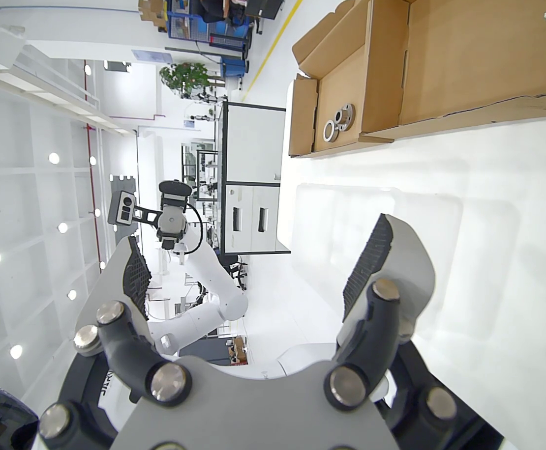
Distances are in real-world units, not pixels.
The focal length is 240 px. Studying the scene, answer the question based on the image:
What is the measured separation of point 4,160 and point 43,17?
2.234 meters

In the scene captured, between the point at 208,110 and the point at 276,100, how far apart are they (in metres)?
3.131

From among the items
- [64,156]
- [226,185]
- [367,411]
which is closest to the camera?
[367,411]

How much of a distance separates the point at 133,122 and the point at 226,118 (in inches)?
228.25

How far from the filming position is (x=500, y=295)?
24.5 centimetres

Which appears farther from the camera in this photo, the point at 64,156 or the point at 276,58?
the point at 64,156

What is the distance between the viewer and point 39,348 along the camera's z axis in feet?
12.494

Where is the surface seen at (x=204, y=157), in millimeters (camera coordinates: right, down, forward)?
(-1713, -1616, 5589)

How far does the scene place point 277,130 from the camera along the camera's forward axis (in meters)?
1.140

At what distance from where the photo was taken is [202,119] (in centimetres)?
546.4

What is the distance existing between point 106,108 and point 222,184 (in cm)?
613.9

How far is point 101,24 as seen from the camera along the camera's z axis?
10.654 ft

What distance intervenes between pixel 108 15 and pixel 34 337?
5.518 meters

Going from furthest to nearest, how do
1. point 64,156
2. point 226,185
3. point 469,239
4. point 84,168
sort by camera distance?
point 84,168 > point 64,156 > point 226,185 > point 469,239

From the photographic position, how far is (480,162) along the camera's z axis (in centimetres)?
26.3

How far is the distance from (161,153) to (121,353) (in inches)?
256.94

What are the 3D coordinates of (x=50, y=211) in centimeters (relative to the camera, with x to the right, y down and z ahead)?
(-429.2, -25.4, 415.6)

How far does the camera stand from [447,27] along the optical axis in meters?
0.287

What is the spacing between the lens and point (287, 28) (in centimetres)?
278.4

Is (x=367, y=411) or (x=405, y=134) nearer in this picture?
(x=367, y=411)

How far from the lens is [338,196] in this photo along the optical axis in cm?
54.5

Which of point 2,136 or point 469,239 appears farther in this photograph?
point 2,136

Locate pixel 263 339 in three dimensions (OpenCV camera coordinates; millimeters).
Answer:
(-201, 1876, 3822)
